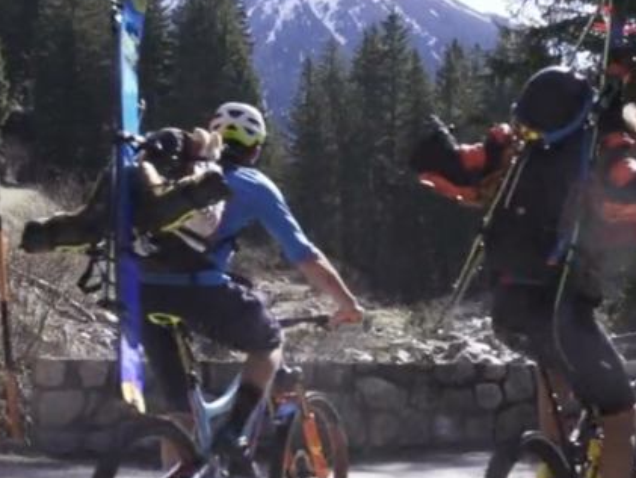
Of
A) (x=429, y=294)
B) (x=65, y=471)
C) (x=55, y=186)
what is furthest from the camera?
(x=429, y=294)

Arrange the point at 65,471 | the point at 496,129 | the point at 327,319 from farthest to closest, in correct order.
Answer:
the point at 65,471, the point at 327,319, the point at 496,129

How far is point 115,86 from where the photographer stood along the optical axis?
553 centimetres

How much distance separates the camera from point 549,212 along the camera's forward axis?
16.4 ft

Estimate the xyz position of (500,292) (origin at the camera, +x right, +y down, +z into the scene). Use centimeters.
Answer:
(64, 19, 515)

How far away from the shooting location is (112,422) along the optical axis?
10.0m

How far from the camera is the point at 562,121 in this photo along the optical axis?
5.05 meters

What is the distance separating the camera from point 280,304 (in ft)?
113

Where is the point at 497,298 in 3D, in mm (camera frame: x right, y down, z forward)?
(629, 209, 5150)

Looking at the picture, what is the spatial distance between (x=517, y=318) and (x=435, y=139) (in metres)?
0.70

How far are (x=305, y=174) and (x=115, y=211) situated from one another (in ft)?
243

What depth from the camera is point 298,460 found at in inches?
253

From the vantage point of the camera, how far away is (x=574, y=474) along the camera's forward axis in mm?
5084

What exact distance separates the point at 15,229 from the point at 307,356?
13.9 m

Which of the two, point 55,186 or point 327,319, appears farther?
point 55,186

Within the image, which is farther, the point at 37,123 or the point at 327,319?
the point at 37,123

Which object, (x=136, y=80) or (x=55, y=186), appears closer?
(x=136, y=80)

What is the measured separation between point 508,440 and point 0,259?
7.82m

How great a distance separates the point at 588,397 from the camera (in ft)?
16.8

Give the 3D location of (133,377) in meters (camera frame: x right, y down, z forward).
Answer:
(-0.65, 0.49, 5.21)

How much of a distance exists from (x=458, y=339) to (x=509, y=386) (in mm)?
10456

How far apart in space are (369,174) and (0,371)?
6307 cm

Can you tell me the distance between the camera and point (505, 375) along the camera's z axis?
11456mm
